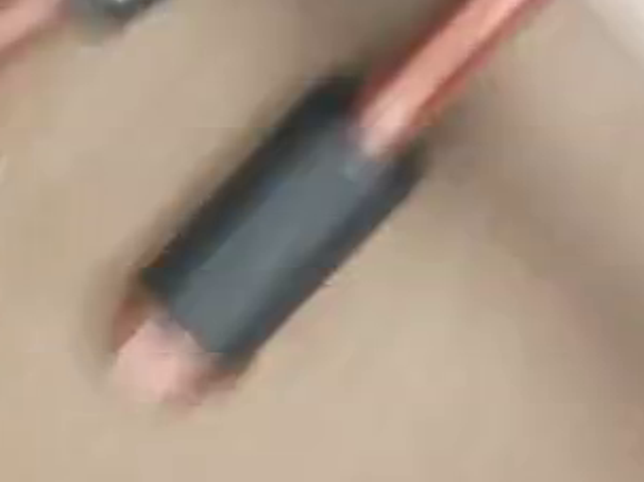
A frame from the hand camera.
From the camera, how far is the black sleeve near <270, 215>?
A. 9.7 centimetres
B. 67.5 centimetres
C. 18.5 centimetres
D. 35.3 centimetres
C.
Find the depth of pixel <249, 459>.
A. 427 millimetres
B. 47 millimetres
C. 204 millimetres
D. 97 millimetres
C.
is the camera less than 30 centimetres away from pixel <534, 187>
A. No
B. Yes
B.
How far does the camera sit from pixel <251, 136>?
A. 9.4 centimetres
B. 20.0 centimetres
B.
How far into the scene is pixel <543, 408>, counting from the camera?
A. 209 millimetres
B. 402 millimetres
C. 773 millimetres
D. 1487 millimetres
A.
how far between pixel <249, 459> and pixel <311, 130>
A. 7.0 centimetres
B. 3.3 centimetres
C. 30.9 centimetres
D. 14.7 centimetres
A.
